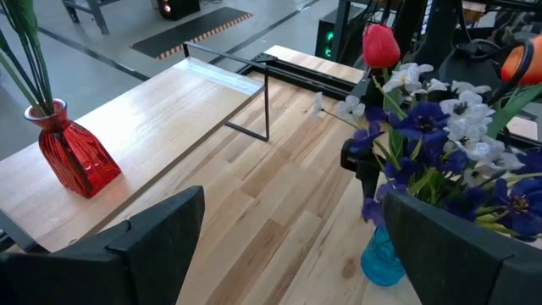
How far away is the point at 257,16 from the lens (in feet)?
11.15

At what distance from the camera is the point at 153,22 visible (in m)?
3.26

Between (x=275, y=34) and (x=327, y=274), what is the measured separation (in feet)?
9.98

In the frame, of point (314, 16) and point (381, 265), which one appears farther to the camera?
point (314, 16)

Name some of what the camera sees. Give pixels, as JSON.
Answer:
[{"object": "red tulip", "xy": [381, 45]}, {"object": "red glass vase", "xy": [74, 154]}]

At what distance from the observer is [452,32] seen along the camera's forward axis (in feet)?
1.27

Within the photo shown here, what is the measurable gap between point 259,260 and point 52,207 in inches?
11.09

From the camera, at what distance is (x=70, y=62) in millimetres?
2597

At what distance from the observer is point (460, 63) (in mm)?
325

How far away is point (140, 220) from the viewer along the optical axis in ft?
0.24

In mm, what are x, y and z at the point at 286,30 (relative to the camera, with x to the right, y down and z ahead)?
(157, -1415, 3128)

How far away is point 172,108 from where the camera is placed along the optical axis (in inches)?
17.94

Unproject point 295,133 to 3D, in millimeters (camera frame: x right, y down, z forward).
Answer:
(52, -49, 639)

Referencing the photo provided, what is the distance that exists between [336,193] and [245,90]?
0.26 meters

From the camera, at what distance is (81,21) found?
324.5 centimetres

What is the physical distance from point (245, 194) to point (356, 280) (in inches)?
9.36

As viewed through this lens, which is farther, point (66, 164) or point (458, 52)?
point (458, 52)

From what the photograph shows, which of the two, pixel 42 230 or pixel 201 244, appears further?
pixel 201 244
